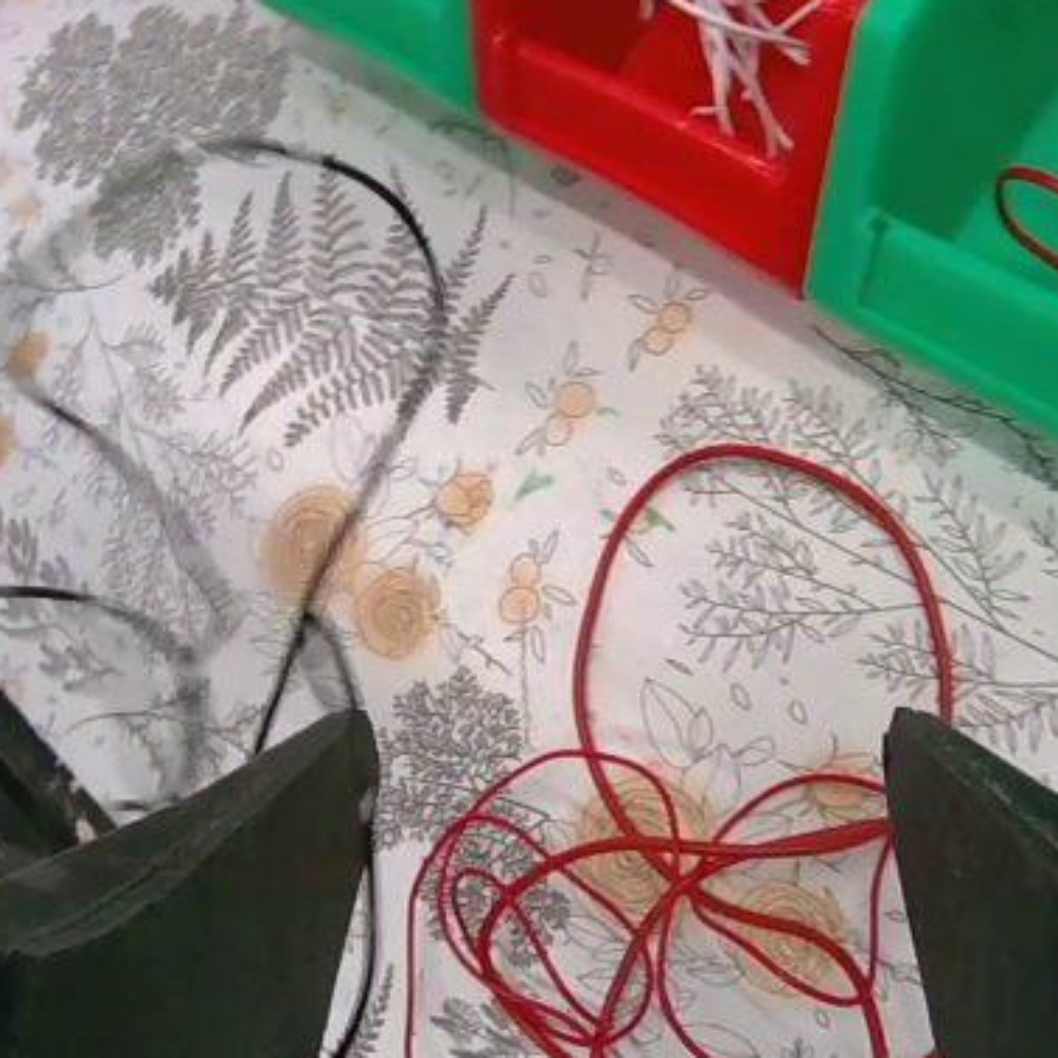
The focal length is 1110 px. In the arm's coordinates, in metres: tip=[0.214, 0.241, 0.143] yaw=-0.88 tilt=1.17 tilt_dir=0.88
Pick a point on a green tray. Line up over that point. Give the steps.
Green tray: at (1014, 40)
Spot straight below the gripper: (856, 803)
Offset right in the picture ≈ 0.054 m
Offset up in the picture ≈ 0.161 m
Picture right, in the arm's axes = (cos(yaw), sin(yaw)) = (cos(-0.88), sin(-0.88)) = (0.637, -0.771)
Picture up, in the arm's axes = (-sin(yaw), cos(yaw)) = (0.771, 0.637)
Move = offset right · picture right + offset up · picture up = 0.054 · (0.637, -0.771) + 0.161 · (0.771, 0.637) = (0.159, 0.061) m
Target = tip + move = (0.214, 0.241) + (0.159, 0.061) = (0.373, 0.302) m
Length of the move = √(0.159² + 0.061²) = 0.170 m
Lined up to begin with (within 0.02 m)? 0.170 ≥ 0.02, so no
